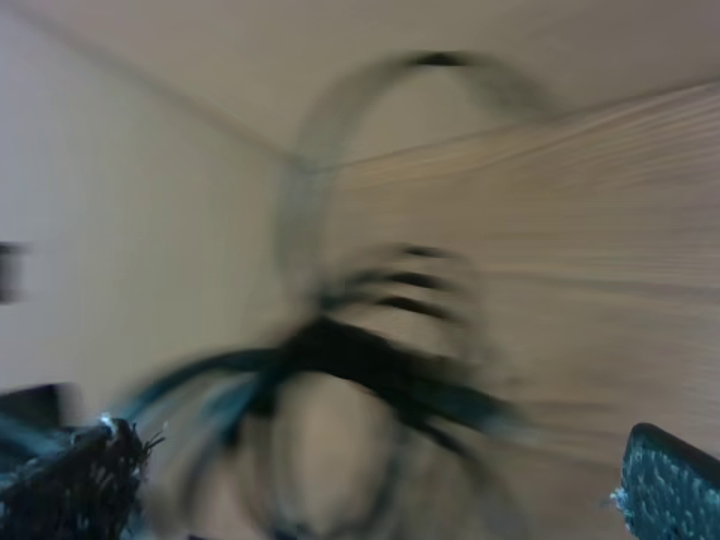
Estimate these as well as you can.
**Question:** Is pixel <80, 150> more remote from the camera than pixel <645, 134>?
**Answer:** yes

**Question:** Which of the two, pixel <347, 132> or pixel <351, 396>, is further from the camera?
**Answer:** pixel <347, 132>

**Question:** Relative to the camera, is pixel <453, 299> nearer than pixel <347, 152>?
**Answer:** yes

**Question:** How far is it from pixel <453, 299> over to pixel <347, 132>? Measure in meters.
**Answer:** 0.321

**Question:** In this picture, how far from the camera is pixel <140, 45>? Measure in meters.
**Answer:** 0.687

